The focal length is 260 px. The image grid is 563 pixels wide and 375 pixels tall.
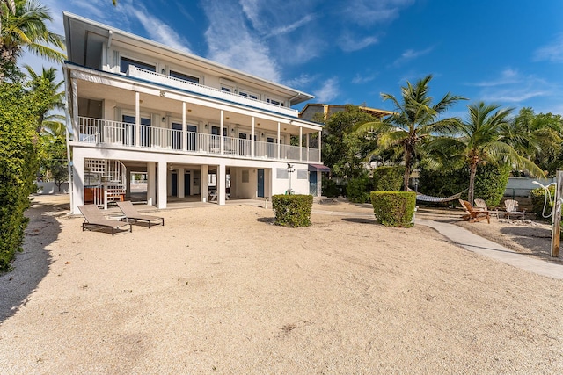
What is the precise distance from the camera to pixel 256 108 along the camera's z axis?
17.8m

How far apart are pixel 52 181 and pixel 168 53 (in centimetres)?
2572

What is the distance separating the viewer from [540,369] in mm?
2496

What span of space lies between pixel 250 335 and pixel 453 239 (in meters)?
7.90

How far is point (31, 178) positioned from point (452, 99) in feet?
61.9

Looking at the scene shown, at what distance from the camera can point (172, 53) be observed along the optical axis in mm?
16156

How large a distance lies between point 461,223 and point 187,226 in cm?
1120

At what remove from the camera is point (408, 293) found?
4168mm

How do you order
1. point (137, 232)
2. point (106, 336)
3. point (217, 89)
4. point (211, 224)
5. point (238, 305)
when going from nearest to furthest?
point (106, 336)
point (238, 305)
point (137, 232)
point (211, 224)
point (217, 89)

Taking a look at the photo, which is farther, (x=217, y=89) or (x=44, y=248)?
(x=217, y=89)

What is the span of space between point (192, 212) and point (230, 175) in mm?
10483

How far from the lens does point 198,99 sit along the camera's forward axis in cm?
1486

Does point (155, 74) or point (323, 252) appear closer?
point (323, 252)

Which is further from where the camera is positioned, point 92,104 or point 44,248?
point 92,104

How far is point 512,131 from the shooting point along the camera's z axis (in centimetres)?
1541

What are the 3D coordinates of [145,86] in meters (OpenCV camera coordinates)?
(-6.79, -5.06, 13.05)

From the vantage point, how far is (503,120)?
13961mm

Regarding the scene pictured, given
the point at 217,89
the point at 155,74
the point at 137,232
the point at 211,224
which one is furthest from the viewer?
the point at 217,89

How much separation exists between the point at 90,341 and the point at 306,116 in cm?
3445

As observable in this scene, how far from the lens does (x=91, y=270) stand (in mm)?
5051

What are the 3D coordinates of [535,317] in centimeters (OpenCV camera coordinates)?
(335, 172, 345)

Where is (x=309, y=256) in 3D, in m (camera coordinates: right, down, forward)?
(0.65, 1.61, 6.12)

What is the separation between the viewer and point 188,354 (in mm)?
2674
